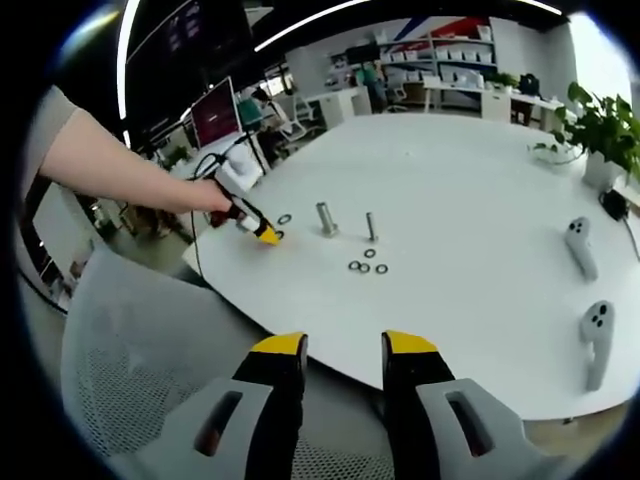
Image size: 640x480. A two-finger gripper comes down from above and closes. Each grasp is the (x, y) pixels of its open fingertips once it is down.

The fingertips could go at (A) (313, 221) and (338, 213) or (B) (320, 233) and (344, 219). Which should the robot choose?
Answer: A

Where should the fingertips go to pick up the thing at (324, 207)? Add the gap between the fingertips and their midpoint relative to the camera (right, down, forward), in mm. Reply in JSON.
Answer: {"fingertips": [[309, 222], [343, 214]], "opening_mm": 64, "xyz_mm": [-16, -40, 381]}

